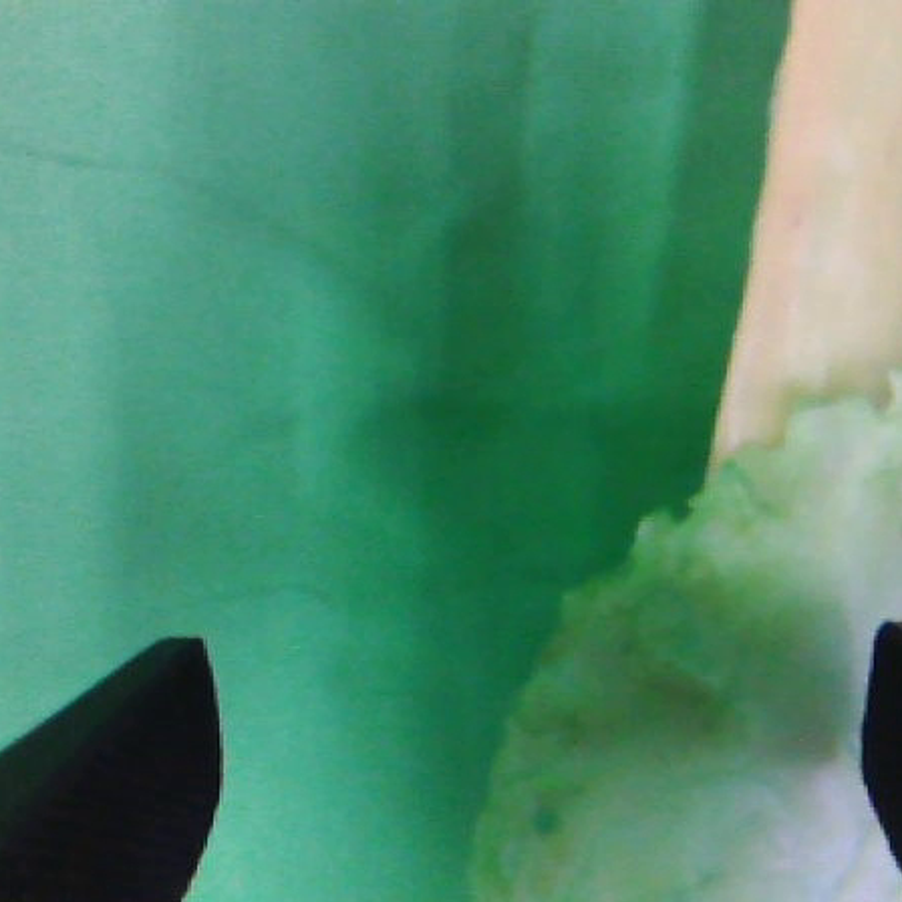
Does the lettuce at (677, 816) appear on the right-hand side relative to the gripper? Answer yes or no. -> Yes.
